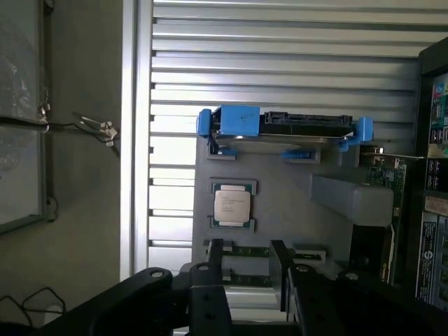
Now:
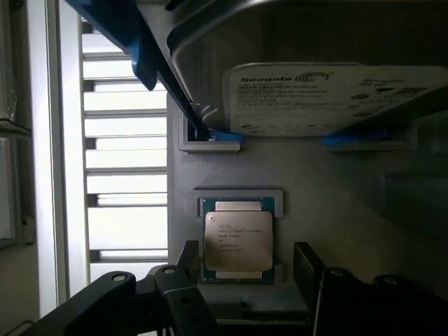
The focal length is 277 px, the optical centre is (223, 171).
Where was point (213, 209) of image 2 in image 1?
[219, 189]
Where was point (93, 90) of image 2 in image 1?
[154, 120]
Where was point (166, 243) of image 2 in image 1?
[192, 207]
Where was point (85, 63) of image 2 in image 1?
[151, 105]
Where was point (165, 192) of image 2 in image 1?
[193, 179]
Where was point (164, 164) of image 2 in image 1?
[194, 164]
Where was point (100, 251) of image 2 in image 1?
[154, 210]
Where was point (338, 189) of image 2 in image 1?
[286, 182]
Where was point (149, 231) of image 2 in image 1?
[183, 200]
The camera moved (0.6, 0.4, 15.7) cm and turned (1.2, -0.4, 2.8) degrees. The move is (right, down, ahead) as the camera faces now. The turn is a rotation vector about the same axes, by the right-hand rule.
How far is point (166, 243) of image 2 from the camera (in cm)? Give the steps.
Same point in image 1: (192, 207)
Lens distortion: small
Without the rotation = (192, 207) rotated by (-1.2, 0.4, -2.8) degrees = (196, 214)
Disparity in x = 196 − 166 = 30 px
Pixels from centre = 196 − 223 = -27 px
Depth = (focal length × move right − pixels from centre × move ahead) / disparity = (277 × 0.6 − (-27) × 15.7) / 30 = (166.2 − (-423.9)) / 30 = 590.1 / 30 = 19.7 cm
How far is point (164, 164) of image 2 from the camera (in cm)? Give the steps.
Same point in image 1: (194, 164)
Lens distortion: small
Without the rotation = (194, 164) rotated by (-1.2, 0.4, -2.8) degrees = (196, 171)
Disparity in x = 196 − 164 = 32 px
Pixels from centre = 196 − 223 = -27 px
Depth = (focal length × move right − pixels from centre × move ahead) / disparity = (277 × 0.6 − (-27) × 15.7) / 32 = (166.2 − (-423.9)) / 32 = 590.1 / 32 = 18.4 cm
